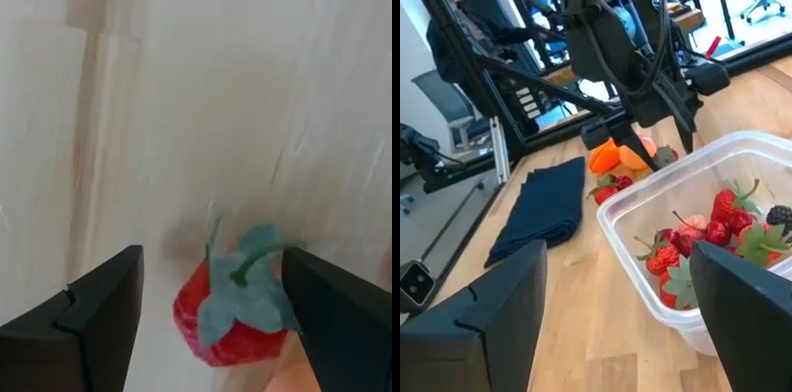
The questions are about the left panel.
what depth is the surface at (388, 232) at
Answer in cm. 11.7 centimeters
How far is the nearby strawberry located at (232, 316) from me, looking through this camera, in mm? 98 millimeters
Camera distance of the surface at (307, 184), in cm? 11.3 centimeters
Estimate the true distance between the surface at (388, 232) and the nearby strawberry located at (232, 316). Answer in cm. 6.0 centimeters
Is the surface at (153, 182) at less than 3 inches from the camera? No
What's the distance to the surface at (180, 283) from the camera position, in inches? 4.8 inches
